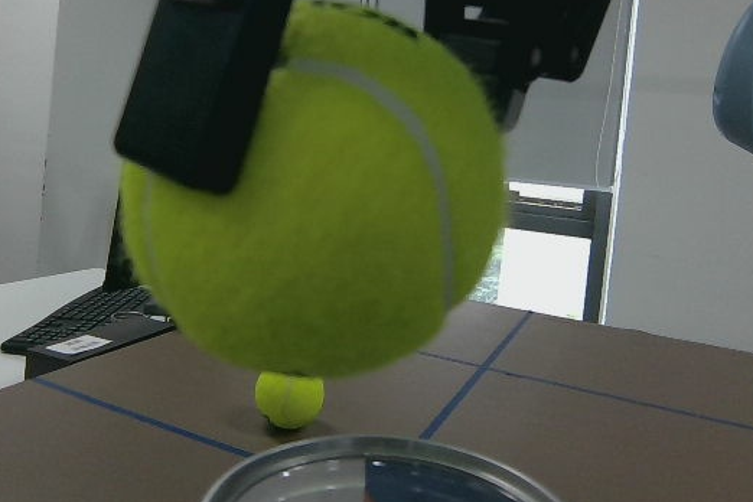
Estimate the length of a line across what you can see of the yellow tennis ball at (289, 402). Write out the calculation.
Actual size ~ 6.4 cm
Opposite edges: (255, 398), (321, 406)
Size in pixels = sqrt((321 - 255)**2 + (406 - 398)**2) = 66 px
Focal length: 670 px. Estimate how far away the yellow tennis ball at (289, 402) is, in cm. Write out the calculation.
Depth = focal length * actual size / size in pixels = 670 * 6.4 / 66 = 65.0 cm
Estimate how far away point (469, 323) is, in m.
1.13
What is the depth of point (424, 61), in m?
0.11
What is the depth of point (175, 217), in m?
0.10
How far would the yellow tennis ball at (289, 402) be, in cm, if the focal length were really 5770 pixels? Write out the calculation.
Depth = focal length * actual size / size in pixels = 5770 * 6.4 / 66 = 559.5 cm
